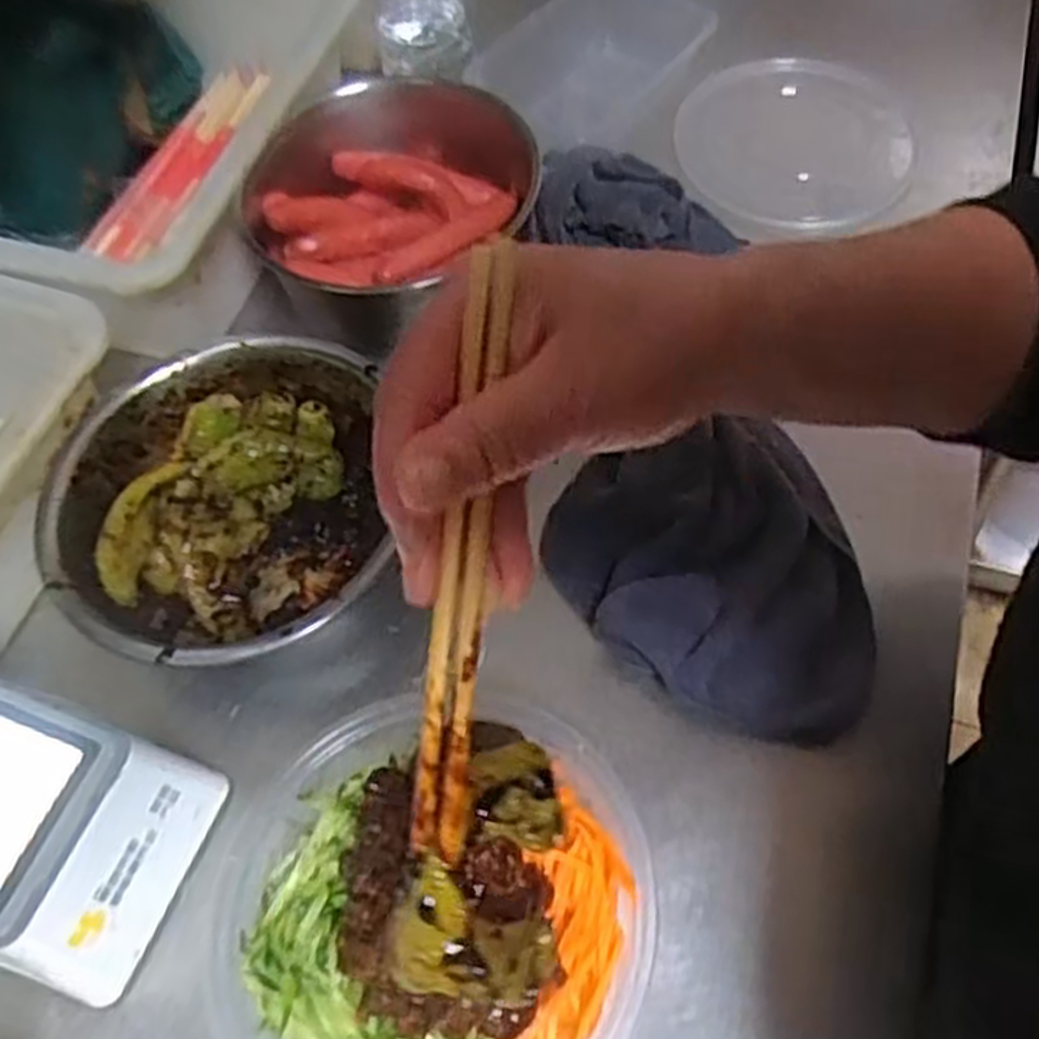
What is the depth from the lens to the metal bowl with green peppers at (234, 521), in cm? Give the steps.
Opposite edges: (35, 537), (391, 539)
Physical size parallel to the image plane ≈ 18.6 cm
Size in pixels = √((391 − 35)² + (539 − 537)²) = 356 px
Focal length ≈ 1020 px
Depth = focal length × physical size ÷ size in pixels = 1020 × 18.6 ÷ 356 = 53.3 cm
